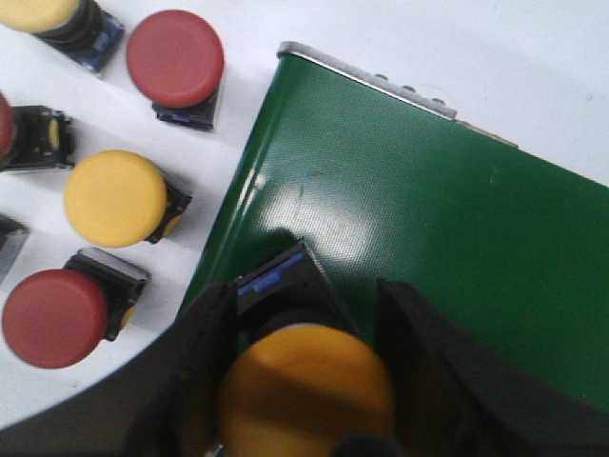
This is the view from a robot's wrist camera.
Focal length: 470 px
Query: Would pulling the yellow domed button near 115,195 to the left bring it closer to the centre of the photo?
Result: No
Query: Seen through the front of a slide of this image, which side holds the yellow domed button near 115,195, left or right?
Result: Left
Query: Where would the glossy red domed button near 55,311 land, top or bottom, once the image is given a quarter-turn counterclockwise?
Result: Bottom
Query: For the glossy red domed button near 55,311 to be deleted by the crop, which half of the frame should be trimmed off, left or right?
Result: Left
